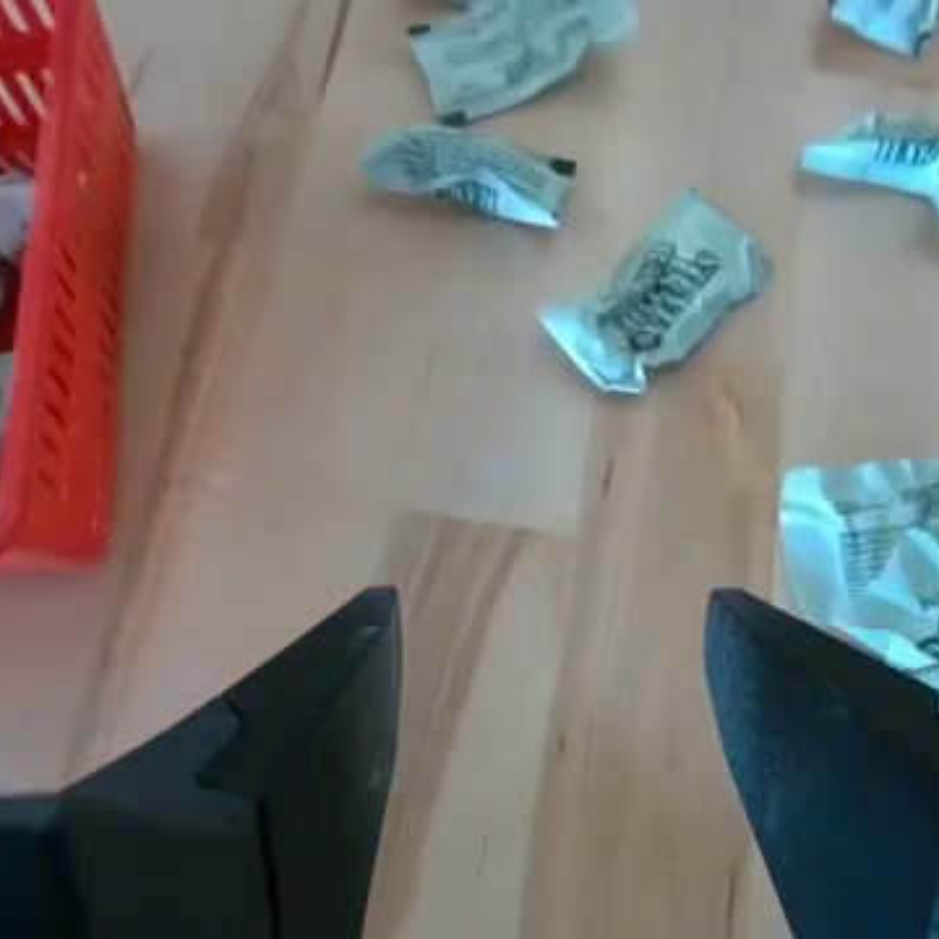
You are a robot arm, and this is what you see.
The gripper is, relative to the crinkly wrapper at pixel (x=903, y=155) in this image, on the left.
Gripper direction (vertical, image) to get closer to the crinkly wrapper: up.
